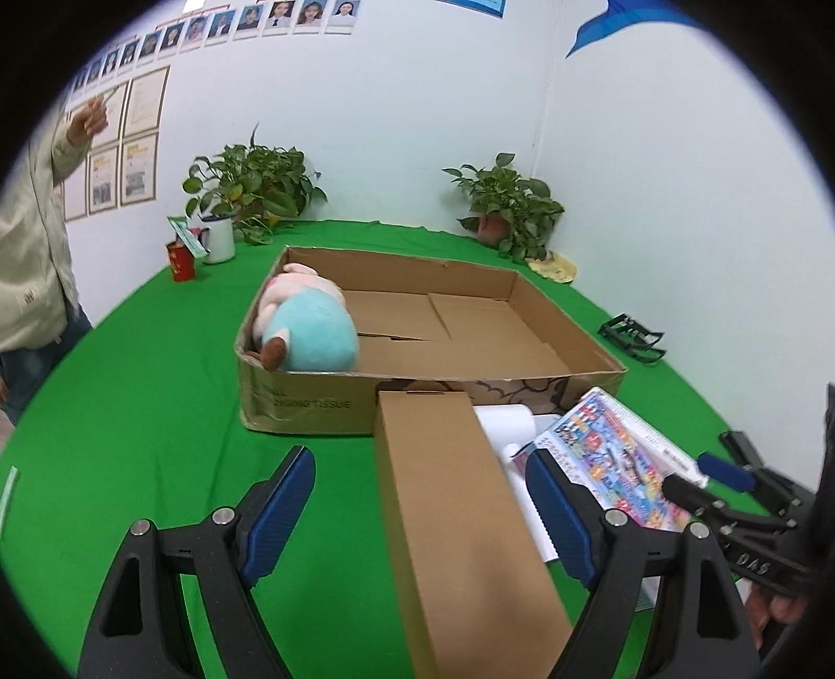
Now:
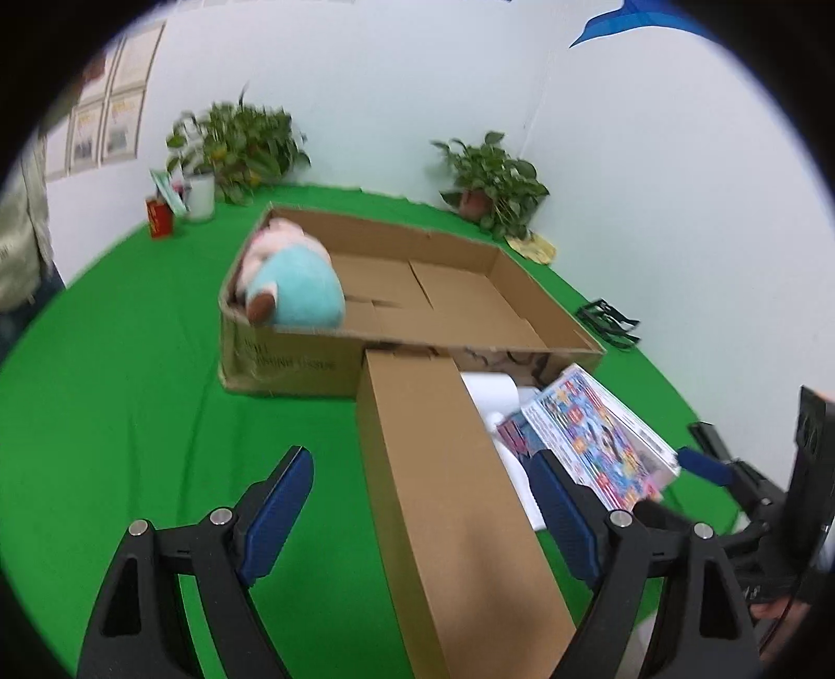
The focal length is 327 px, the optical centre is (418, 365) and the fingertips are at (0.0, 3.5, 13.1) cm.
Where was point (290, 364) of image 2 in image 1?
[306, 405]
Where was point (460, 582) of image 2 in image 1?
[463, 600]
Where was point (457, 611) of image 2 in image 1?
[459, 626]
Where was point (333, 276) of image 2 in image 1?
[347, 317]
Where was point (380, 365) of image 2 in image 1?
[392, 403]
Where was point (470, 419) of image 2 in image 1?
[482, 453]
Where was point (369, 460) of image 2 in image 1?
[384, 495]
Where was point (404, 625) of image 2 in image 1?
[413, 649]
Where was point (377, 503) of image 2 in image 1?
[390, 535]
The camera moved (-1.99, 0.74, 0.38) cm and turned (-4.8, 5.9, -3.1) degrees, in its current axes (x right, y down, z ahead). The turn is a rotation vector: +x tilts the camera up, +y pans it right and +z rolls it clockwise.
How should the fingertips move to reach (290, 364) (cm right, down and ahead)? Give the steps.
Same point in image 1: (306, 405)
Lens distortion: too large to triangulate
Estimated depth ≈ 28.1 cm
Right of the camera ≈ -11.6 cm
Down from the camera ≈ -0.1 cm
From the fingertips = (right, down, depth) − fingertips = (-11.6, -0.1, 28.1) − (0.0, 3.5, 13.1) = (-11.6, -3.6, 15.0) cm
Would closing now pinch that exact spot? no
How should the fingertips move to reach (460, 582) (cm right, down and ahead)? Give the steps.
Same point in image 1: (463, 600)
Lens distortion: significant, but it mostly cancels in the depth
Corrected for the turn = (463, 600) rotated by (4.8, -5.9, 3.1) degrees = (416, 560)
Parallax in x = 416 − 460 = -44 px
Pixels from centre = 416 − 418 = -2 px
Depth = (focal length × move right − pixels from centre × move ahead) / parallax = (327 × (-1.99) − (-2) × 0.38) / (-44) = (-650.73 − (-0.76)) / (-44) = -649.97 / (-44) = 14.8 cm
Right of the camera ≈ 2.2 cm
Down from the camera ≈ 11.7 cm
From the fingertips = (right, down, depth) − fingertips = (2.2, 11.7, 14.8) − (0.0, 3.5, 13.1) = (2.2, 8.2, 1.7) cm
Would closing now pinch that exact spot? no
